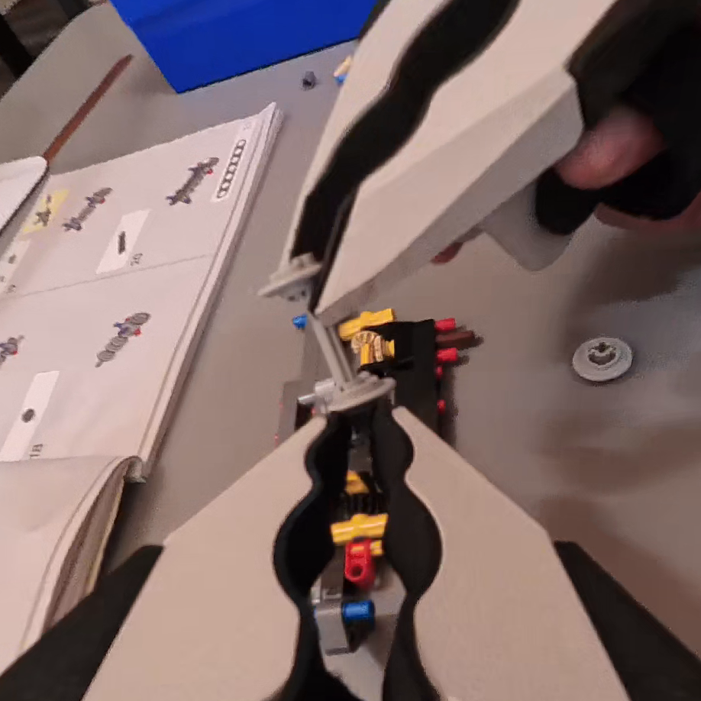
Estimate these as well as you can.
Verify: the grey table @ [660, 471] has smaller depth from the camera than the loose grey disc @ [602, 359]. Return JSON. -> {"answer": true}
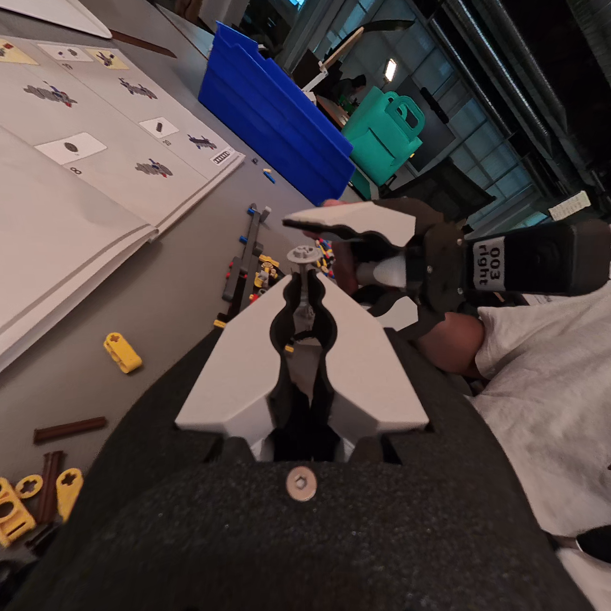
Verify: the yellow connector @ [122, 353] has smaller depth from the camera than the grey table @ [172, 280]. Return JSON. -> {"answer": true}
